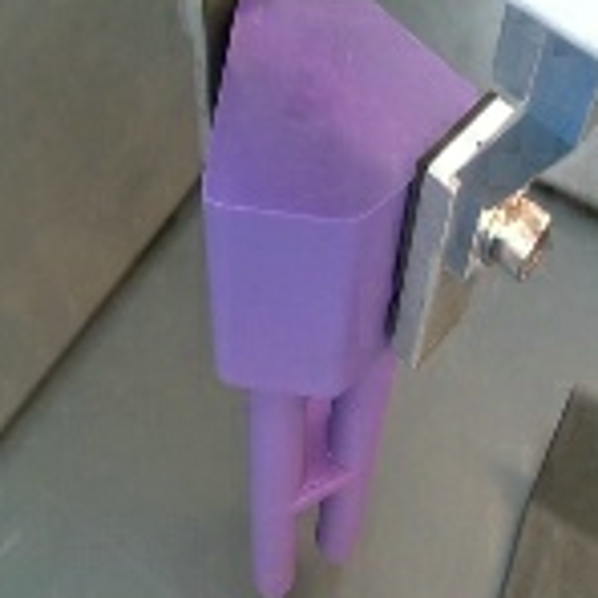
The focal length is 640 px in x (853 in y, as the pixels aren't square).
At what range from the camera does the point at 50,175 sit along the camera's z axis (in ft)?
0.953

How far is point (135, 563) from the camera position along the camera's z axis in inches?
9.81

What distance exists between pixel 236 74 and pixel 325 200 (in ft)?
0.126

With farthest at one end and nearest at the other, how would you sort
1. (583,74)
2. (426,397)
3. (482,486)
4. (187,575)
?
(426,397) > (482,486) > (187,575) > (583,74)

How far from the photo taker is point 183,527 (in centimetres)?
25.8

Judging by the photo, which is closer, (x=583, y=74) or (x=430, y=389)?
(x=583, y=74)

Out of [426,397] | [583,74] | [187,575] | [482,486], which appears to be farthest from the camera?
[426,397]

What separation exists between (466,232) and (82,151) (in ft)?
0.751

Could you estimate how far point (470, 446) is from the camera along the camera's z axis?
0.284 meters

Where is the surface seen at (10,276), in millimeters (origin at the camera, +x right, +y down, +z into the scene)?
(-127, -7, 274)

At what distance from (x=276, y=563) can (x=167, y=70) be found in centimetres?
20.9

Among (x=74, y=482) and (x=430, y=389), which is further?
(x=430, y=389)

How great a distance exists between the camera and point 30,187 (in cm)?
28.3

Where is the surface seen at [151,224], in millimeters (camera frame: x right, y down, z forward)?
(-76, -29, 328)

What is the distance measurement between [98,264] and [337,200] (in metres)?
0.211

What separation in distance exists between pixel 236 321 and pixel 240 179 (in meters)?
0.023

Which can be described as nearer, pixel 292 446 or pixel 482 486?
pixel 292 446

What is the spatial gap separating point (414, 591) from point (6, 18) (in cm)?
25.5

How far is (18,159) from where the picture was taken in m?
0.281

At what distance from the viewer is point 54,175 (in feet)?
0.957

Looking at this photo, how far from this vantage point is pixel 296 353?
138mm

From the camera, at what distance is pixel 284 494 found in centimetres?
19.7

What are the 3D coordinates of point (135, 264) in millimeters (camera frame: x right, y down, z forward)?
(-84, -13, 326)
